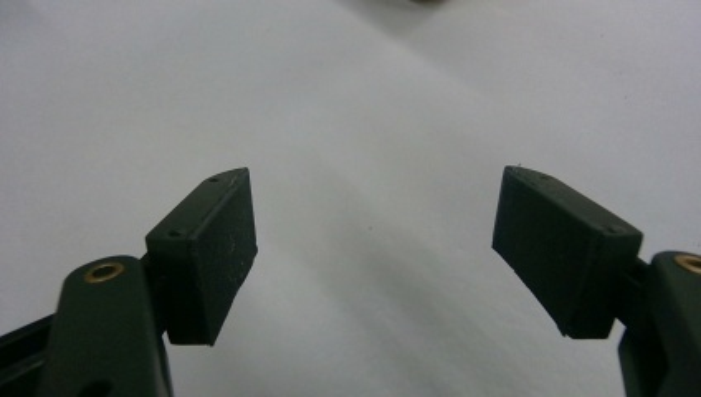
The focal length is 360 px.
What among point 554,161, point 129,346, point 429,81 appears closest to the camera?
point 129,346

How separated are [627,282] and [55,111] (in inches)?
9.71

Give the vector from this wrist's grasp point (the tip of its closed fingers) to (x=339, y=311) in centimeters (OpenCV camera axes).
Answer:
(-1.3, 3.7, 3.1)

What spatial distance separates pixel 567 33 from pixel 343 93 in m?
0.139

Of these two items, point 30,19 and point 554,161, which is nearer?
point 554,161

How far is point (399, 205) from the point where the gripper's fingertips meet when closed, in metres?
0.053

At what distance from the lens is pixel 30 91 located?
0.191 m

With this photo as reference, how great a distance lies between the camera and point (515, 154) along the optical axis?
0.174 metres

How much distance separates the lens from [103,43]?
0.206 m

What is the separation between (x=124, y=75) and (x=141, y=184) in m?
0.072

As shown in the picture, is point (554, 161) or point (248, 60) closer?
point (554, 161)

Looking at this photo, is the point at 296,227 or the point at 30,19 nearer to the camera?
the point at 296,227

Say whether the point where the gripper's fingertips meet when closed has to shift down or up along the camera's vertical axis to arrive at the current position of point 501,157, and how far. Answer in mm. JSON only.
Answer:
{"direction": "up", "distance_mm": 28}

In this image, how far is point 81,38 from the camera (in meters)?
0.208

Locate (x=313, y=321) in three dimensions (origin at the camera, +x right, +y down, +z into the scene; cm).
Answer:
(-1.4, 4.8, 14.2)

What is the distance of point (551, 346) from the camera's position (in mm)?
137

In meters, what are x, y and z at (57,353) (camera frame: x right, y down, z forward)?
(-0.042, 0.022, 0.051)

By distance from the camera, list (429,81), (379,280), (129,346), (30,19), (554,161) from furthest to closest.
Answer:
(30,19) → (429,81) → (554,161) → (379,280) → (129,346)

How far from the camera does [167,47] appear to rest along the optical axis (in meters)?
0.205

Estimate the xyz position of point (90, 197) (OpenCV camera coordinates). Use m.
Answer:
(-0.120, -0.001, 0.165)

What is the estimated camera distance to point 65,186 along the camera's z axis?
6.61 inches

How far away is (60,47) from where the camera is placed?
205 millimetres

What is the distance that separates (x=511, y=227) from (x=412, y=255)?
61 mm

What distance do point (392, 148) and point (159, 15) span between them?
166 millimetres

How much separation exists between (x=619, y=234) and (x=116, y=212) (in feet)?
0.603

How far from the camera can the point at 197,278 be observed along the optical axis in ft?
0.236

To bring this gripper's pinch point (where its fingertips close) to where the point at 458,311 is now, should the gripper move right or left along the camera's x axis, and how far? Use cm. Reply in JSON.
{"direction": "right", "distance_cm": 3.5}
